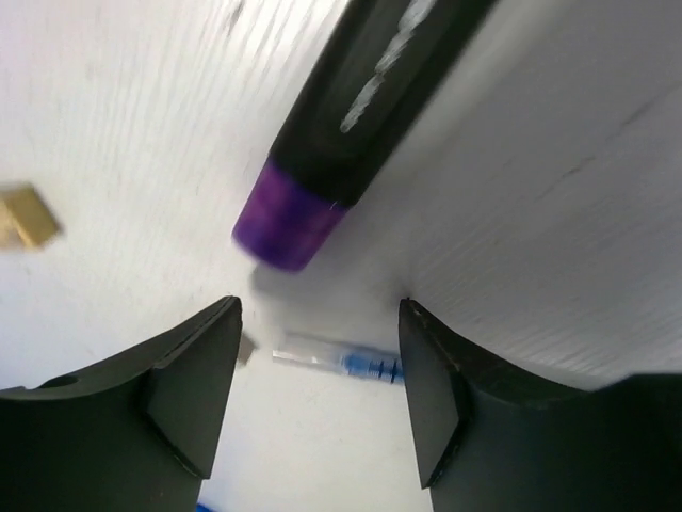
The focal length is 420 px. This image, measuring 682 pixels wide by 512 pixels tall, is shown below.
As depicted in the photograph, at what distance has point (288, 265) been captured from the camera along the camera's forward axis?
0.127 meters

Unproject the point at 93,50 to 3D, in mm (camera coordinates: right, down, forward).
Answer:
(-67, -59, 116)

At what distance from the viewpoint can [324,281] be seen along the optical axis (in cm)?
15.0

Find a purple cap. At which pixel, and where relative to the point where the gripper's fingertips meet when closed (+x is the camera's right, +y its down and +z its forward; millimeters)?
(288, 218), offset (-7, -28, -35)

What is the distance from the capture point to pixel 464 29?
8.5cm

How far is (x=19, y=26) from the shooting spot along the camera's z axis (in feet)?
0.382

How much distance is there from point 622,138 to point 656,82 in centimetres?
1.3

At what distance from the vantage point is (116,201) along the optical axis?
0.491 feet

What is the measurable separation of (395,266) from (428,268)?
0.035ft

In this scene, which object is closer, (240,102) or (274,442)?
(240,102)

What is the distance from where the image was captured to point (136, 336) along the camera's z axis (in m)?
0.203

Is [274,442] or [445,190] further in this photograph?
[274,442]

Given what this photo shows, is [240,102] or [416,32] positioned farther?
[240,102]

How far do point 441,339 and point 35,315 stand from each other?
0.698ft

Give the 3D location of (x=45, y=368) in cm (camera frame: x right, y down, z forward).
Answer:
(-17.4, 6.6, 25.1)

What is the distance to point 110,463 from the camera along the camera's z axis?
67mm

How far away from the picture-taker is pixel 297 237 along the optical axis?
11.8cm

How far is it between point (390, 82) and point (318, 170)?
0.088 ft
